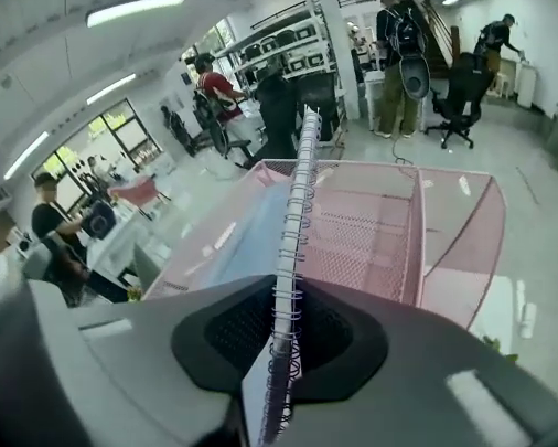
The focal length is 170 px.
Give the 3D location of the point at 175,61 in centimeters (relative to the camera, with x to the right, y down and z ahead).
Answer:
(-292.5, -422.0, 280.1)

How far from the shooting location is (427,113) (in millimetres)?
1383

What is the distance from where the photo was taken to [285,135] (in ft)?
3.992

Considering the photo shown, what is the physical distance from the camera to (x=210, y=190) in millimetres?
2767

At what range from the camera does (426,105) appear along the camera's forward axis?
1.295 m

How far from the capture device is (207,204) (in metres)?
2.520

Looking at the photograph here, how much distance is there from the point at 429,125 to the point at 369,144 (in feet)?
2.998

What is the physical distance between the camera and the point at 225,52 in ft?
6.404

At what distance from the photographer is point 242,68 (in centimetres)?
211.3

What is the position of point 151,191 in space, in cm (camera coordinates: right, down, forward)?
(-269.7, -58.1, 300.7)

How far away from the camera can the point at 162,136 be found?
4.223 m

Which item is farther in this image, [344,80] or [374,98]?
[344,80]

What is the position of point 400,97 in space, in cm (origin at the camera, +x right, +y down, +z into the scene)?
(142.2, -140.4, 129.7)

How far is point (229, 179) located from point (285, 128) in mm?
1785

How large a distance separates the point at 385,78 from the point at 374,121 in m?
0.720

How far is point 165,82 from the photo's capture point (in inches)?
141.57

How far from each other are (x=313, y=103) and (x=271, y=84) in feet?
2.556

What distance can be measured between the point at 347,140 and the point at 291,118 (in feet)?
4.056

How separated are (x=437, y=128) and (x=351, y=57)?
1.654 meters
